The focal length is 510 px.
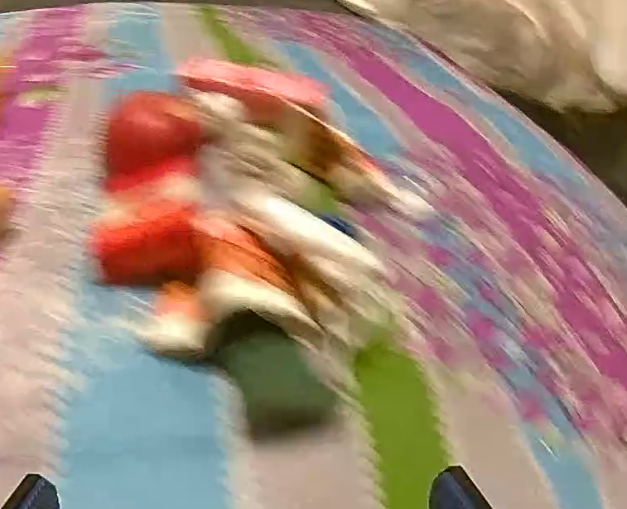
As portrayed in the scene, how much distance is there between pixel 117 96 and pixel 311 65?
265 mm

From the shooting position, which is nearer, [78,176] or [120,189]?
[120,189]

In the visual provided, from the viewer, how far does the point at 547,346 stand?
301 millimetres

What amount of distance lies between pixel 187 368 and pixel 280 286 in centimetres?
5.8

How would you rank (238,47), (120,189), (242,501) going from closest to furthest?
(242,501), (120,189), (238,47)

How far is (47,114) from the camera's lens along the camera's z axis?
400 millimetres

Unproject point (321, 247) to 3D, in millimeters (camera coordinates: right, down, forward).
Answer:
(4, -4, 246)

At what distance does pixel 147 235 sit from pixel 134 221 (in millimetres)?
14

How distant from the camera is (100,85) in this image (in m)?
0.465

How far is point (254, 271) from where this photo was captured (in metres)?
0.236

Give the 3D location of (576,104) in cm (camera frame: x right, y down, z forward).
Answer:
(75.2, -45.3, 127.4)

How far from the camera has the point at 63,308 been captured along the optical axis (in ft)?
0.757

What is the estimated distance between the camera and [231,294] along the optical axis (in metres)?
0.216

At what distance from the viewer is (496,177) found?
1.550ft

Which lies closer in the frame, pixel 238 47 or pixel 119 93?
pixel 119 93

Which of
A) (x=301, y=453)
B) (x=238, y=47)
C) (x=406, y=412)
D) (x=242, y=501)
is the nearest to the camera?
(x=242, y=501)

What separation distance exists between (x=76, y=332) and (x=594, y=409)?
0.972ft

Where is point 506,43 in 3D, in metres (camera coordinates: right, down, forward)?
(0.496, -0.549, 1.150)

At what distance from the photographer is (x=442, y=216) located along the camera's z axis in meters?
0.388

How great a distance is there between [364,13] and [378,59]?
0.319 meters

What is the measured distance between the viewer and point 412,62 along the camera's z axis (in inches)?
29.86

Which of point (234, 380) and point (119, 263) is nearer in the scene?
point (234, 380)

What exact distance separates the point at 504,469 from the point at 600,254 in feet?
0.917
